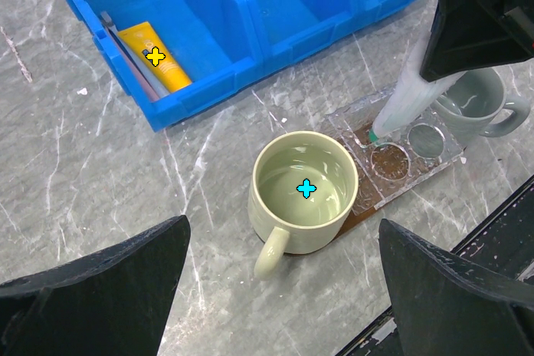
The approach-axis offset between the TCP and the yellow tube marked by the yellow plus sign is 31cm.
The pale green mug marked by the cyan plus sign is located 21cm from the end effector's fingertips.
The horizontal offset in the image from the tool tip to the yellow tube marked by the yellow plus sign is 18cm left.
